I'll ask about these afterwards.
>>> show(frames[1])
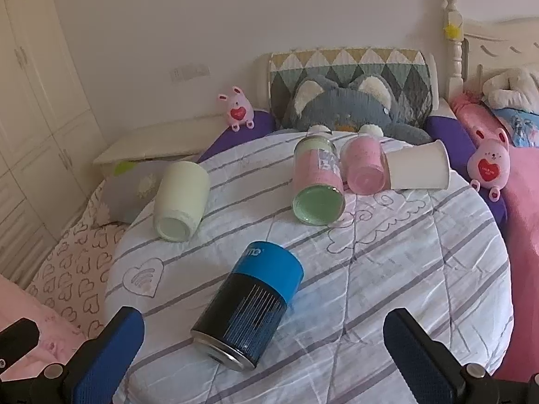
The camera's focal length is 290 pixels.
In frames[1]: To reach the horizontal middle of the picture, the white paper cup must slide left.
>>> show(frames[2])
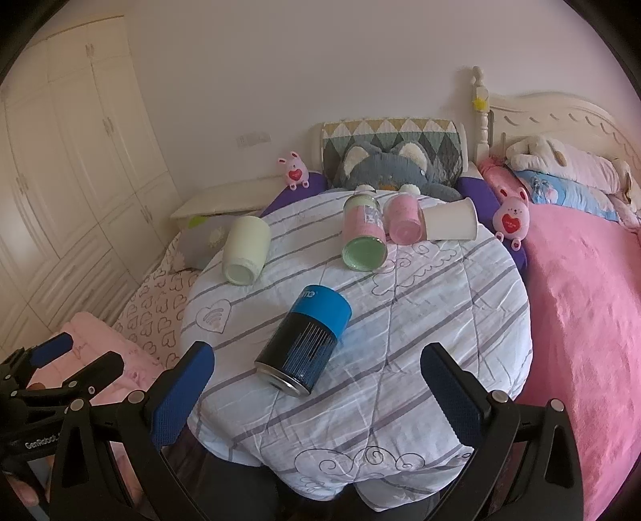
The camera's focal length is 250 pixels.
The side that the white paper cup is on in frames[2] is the right.
